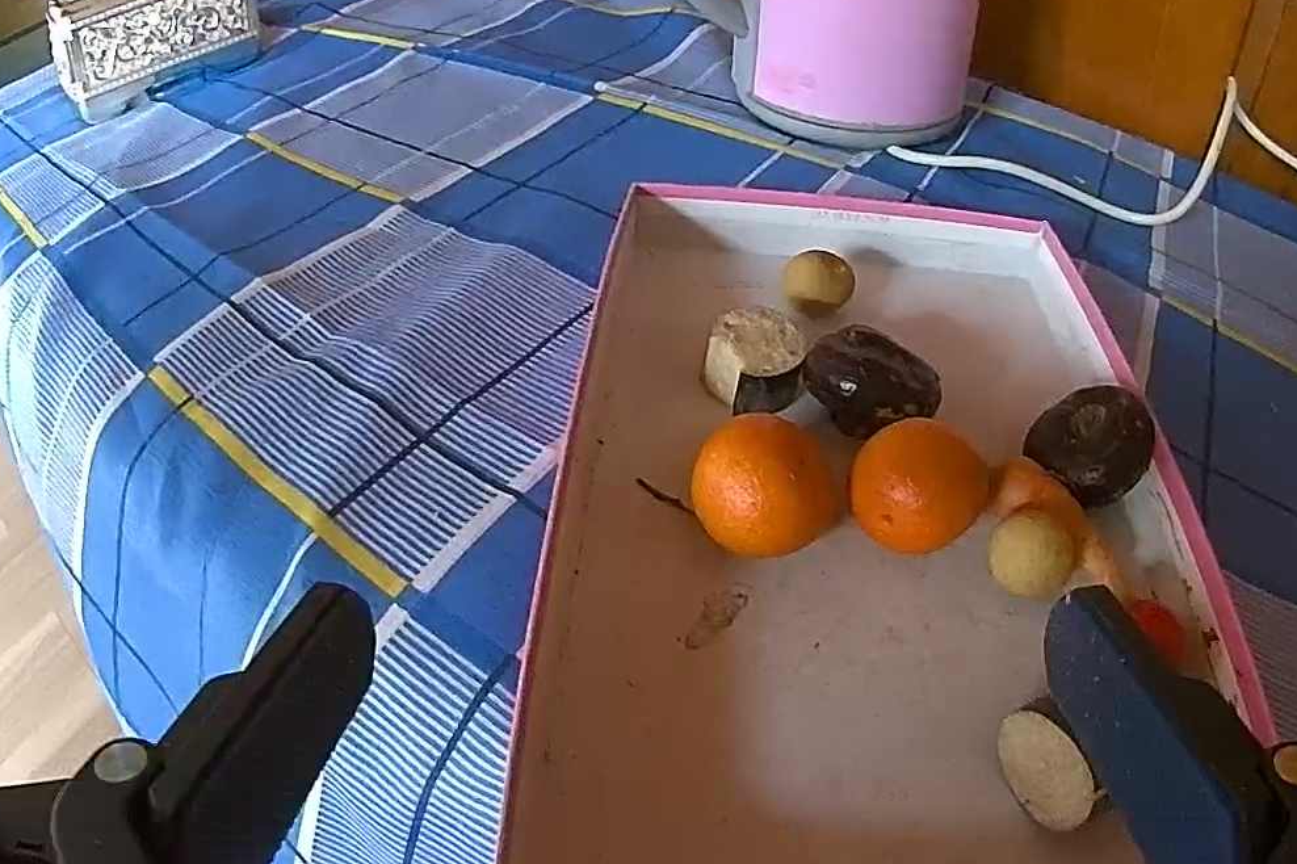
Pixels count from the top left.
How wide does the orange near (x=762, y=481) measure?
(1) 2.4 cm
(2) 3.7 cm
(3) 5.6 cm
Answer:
2
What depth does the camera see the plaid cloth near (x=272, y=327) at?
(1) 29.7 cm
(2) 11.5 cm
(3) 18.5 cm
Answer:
1
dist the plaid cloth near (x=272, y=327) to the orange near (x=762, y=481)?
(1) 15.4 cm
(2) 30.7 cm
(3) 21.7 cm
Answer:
3
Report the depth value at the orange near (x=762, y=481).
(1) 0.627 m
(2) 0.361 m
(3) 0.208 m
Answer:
3
